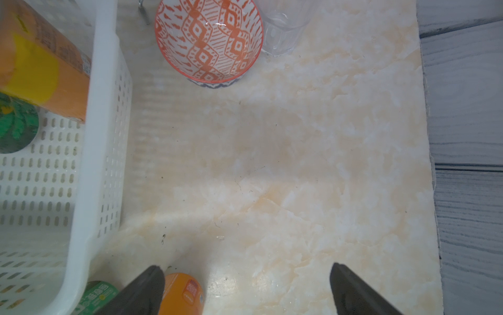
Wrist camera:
> If the green can seen at (100,292) were knocked straight sideways toward the farther of the photo's left and right edges, which edge would it head for, right or left?
right
> Measuring sideways from the white perforated basket seen at (61,179), which edge of the frame, right or left, could a ruler reach in the shortest distance?
left
> Which way would a fan aimed from the orange can seen at (182,297) at the green can seen at (100,292) push the air, left or right as seen by the camera?
left
